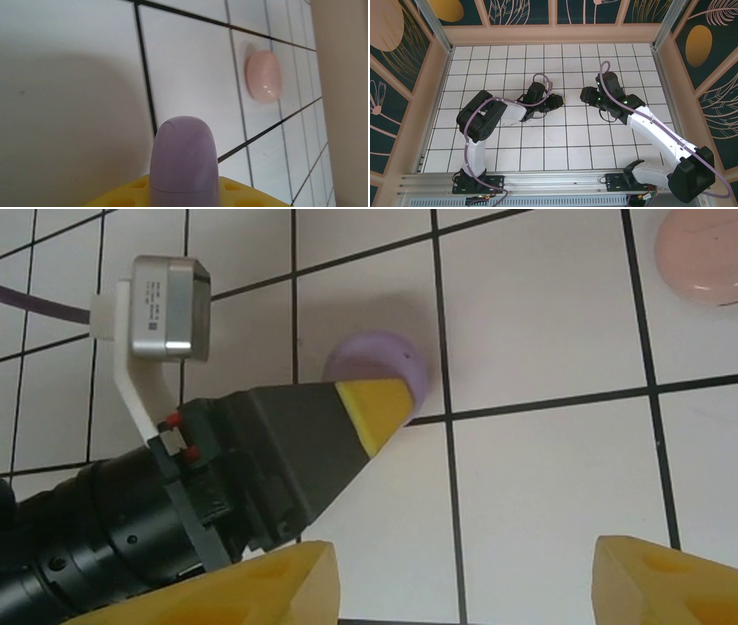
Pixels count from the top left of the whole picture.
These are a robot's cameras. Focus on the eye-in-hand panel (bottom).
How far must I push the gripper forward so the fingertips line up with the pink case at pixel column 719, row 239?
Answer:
~157 millimetres
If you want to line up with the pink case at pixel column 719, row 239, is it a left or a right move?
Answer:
right
